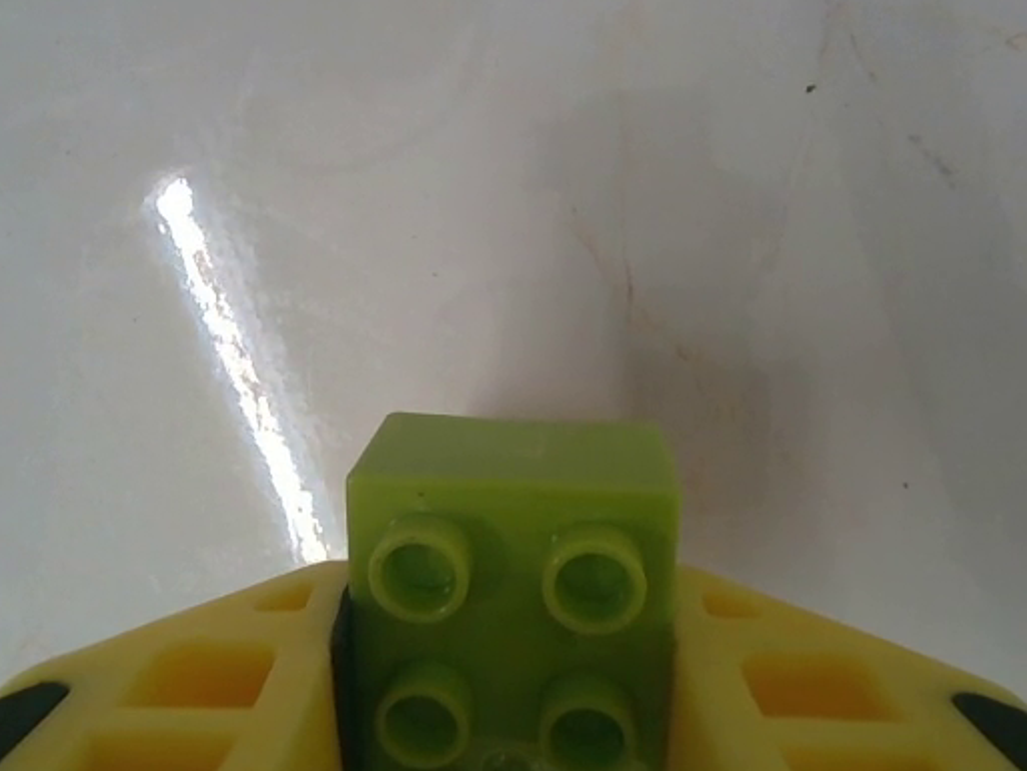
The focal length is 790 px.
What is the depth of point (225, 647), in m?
0.071
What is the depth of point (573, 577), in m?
0.075
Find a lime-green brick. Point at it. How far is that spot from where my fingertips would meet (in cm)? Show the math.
Where the fingertips would meet: pixel (506, 599), depth ≈ 9.4 cm
Lime-green brick: pixel (513, 543), depth ≈ 7.5 cm
Ahead = object depth − fingertip depth = 7.5 − 9.4 = -1.9 cm
Right of the fingertips ≈ 0.0 cm
Down from the fingertips ≈ -1.2 cm
Straight-line distance = √(ahead² + right² + down²) = √((-1.9)² + 0.0² + (-1.2)²) = 2.2 cm
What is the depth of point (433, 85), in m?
0.124
